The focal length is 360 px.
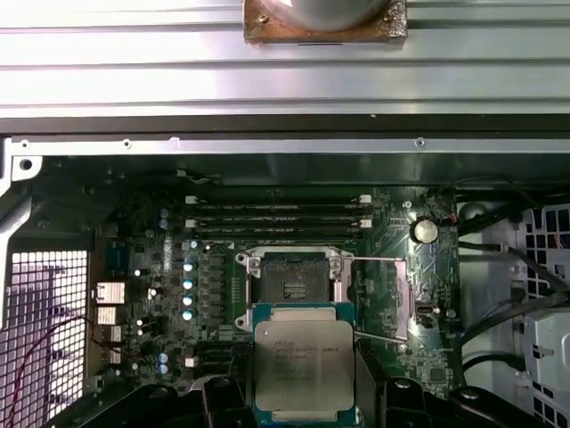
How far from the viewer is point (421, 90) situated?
336 millimetres

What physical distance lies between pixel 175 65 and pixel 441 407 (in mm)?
348

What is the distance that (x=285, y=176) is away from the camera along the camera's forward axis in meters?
0.283

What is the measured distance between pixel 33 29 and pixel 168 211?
236 millimetres

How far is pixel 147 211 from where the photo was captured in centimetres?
31.5

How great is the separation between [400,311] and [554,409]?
13.7 centimetres

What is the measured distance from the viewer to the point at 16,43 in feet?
1.136

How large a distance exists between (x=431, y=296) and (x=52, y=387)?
296mm

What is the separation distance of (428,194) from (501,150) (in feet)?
0.500

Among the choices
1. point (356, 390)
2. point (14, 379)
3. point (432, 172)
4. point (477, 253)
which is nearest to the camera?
point (356, 390)

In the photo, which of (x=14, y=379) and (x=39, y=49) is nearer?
(x=14, y=379)

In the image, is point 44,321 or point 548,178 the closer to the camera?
point 44,321

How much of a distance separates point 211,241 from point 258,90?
151mm

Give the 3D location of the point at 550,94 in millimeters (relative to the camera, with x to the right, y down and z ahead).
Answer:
(254, -116, 332)

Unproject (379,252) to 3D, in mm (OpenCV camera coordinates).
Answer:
(84, 31, 308)

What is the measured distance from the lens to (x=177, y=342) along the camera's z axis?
306mm

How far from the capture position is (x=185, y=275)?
30.9 centimetres

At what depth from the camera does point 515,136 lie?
0.161 metres

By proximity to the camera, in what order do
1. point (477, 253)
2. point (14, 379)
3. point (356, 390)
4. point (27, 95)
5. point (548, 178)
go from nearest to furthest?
point (356, 390)
point (14, 379)
point (548, 178)
point (477, 253)
point (27, 95)

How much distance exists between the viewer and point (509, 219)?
325mm

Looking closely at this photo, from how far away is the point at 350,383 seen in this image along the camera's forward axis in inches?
5.90

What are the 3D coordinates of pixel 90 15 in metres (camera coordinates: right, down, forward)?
(-0.191, -0.201, 0.347)

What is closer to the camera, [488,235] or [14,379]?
[14,379]
